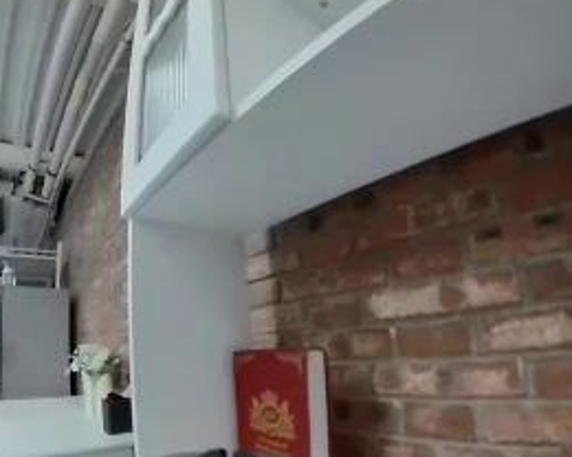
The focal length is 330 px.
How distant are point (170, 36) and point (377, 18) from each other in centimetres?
40.9

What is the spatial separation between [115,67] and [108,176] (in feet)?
2.08

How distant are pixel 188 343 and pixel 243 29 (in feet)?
1.56

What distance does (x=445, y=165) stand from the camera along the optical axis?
48.5cm

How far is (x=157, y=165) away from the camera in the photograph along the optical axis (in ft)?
1.37

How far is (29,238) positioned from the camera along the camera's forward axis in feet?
11.33

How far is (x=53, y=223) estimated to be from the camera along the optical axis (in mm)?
3258

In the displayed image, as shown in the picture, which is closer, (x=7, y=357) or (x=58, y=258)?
(x=7, y=357)

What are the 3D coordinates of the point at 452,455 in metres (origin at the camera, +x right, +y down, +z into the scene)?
(0.246, 0.306, 0.382)

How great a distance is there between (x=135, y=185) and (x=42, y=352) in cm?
220.5

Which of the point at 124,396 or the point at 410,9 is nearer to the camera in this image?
the point at 410,9

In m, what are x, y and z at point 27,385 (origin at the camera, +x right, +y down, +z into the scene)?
(-1.765, 1.034, 1.684)

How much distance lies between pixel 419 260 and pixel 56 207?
144.60 inches

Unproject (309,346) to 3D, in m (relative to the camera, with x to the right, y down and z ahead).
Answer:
(0.047, 0.221, 0.602)

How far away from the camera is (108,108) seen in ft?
6.67

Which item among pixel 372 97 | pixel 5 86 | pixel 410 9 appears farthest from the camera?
pixel 5 86

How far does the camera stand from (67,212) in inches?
115.12

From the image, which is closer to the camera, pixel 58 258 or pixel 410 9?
pixel 410 9

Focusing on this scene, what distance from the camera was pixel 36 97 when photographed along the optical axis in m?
2.10

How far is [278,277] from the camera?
0.69 metres

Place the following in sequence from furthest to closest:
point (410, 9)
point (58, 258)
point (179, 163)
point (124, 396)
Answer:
1. point (58, 258)
2. point (124, 396)
3. point (179, 163)
4. point (410, 9)

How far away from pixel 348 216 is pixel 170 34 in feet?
1.42

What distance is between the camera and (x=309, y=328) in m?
0.61
